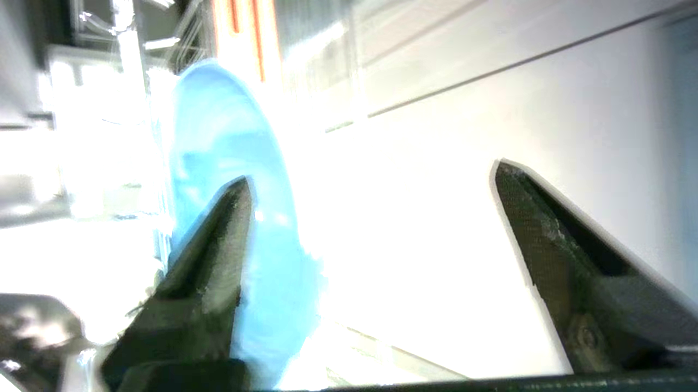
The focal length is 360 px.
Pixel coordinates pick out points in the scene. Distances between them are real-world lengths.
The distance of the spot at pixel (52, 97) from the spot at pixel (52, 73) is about 3.6 cm.
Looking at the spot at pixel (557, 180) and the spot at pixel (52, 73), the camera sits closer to the spot at pixel (557, 180).
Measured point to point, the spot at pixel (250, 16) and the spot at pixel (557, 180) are 28.4 cm apart.
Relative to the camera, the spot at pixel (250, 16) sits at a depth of 28.3 cm.
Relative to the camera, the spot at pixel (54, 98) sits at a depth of 50.8 cm.
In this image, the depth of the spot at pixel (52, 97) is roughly 50.9 cm.
